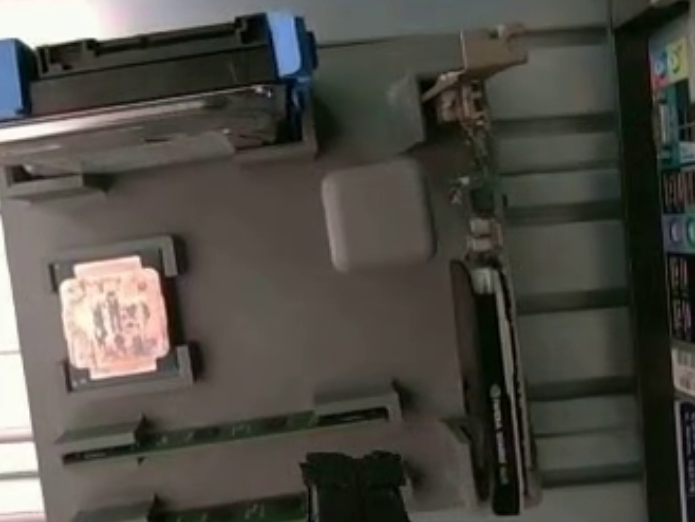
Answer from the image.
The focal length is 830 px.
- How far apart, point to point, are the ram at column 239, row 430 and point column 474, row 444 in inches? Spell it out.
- Four inches
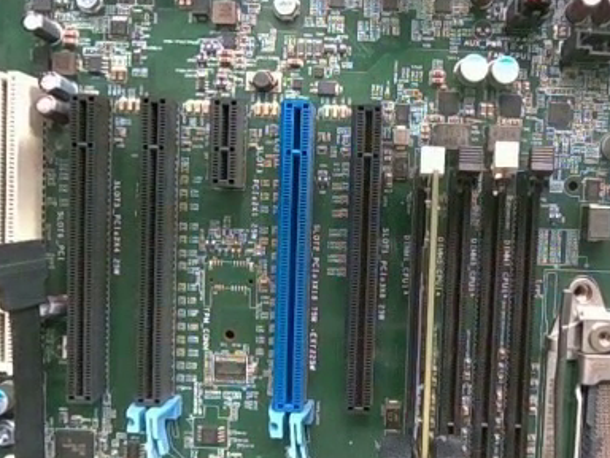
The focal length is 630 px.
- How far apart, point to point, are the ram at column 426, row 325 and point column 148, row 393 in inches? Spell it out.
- Three inches
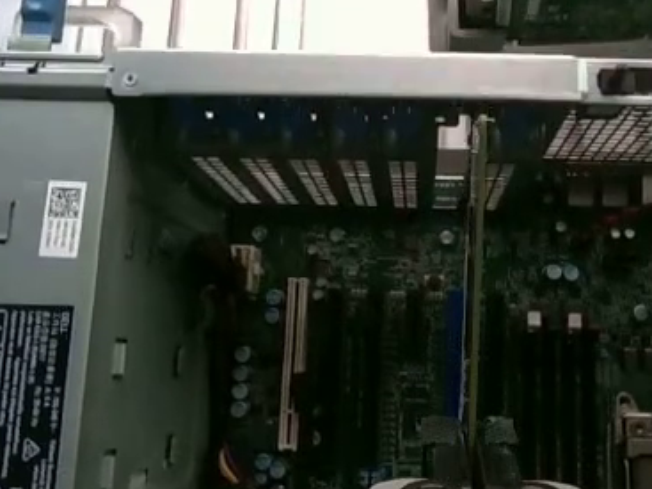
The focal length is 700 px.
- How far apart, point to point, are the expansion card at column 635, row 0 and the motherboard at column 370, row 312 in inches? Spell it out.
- Eight inches
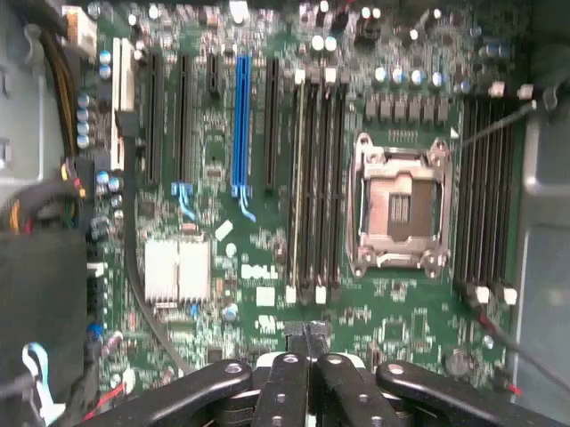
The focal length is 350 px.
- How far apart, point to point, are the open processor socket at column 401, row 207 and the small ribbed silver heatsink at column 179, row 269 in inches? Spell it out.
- Six inches
